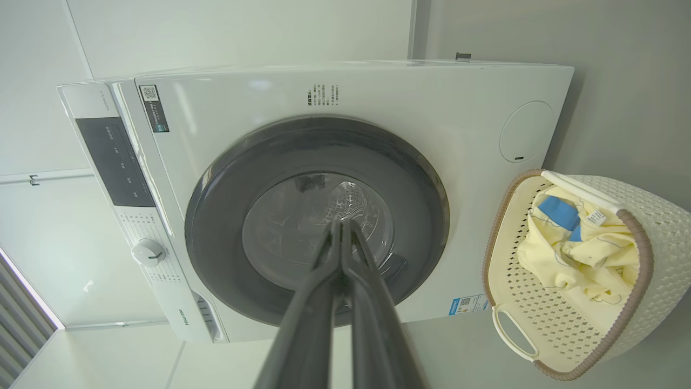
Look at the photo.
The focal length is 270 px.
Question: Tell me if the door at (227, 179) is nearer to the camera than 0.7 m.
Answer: Yes

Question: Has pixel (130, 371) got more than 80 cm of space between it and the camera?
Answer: Yes

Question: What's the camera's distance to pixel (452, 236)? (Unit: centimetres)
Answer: 56.5 cm

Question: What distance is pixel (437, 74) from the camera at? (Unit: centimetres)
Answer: 40.6 cm

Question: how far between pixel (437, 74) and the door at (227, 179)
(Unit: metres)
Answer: 0.353 m

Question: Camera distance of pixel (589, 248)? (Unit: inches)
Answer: 14.0 in

